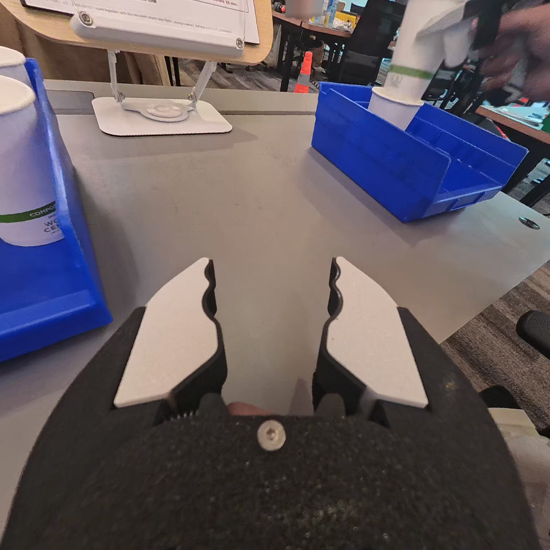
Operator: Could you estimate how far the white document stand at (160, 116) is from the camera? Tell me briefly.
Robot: Its depth is about 42.3 cm.
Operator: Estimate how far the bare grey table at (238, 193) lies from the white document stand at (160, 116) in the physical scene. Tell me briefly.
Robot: Approximately 25.3 cm.
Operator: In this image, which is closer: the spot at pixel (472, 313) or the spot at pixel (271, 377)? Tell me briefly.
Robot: That would be the spot at pixel (271, 377).
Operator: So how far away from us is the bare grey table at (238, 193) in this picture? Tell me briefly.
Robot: Looks like 32.9 cm.
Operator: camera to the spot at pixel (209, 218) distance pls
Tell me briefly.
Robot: 28.6 cm.
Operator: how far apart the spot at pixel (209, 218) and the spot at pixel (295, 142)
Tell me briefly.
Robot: That's roughly 30.9 cm.
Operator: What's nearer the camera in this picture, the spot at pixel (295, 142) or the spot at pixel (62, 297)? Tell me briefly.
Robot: The spot at pixel (62, 297), it seems.
